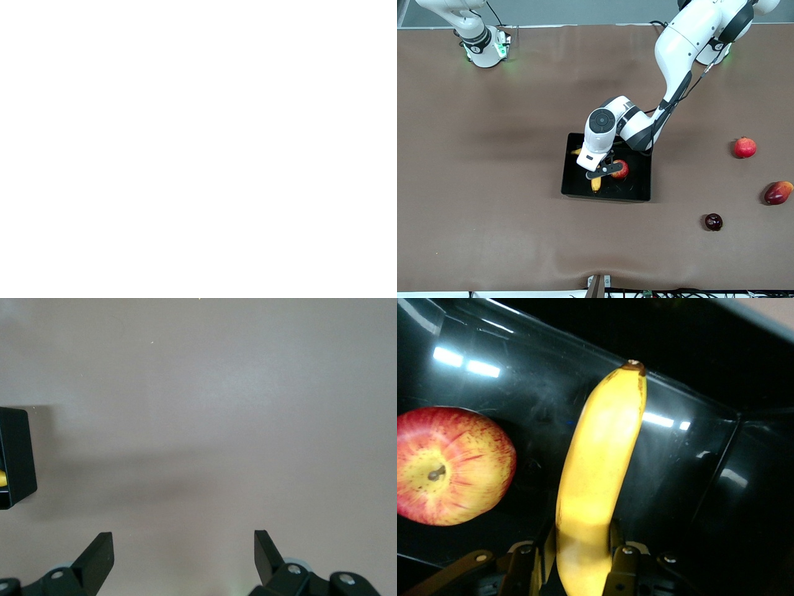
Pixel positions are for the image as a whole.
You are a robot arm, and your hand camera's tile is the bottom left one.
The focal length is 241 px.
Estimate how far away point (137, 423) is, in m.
0.619
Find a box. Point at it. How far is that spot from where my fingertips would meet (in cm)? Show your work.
Where the fingertips would meet: pixel (184, 535), depth ≈ 16.4 cm
Box: pixel (15, 456), depth ≈ 56.1 cm
Forward = object depth - fingertip depth = 56.1 - 16.4 = 39.7 cm
Right of the fingertips ≈ -42.4 cm
Down from the fingertips ≈ -3.9 cm
Total distance = sqrt(forward^2 + right^2 + down^2) = sqrt(39.7^2 + (-42.4)^2 + (-3.9)^2) = 58.2 cm
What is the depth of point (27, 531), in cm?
67.2
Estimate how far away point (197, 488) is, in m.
0.641
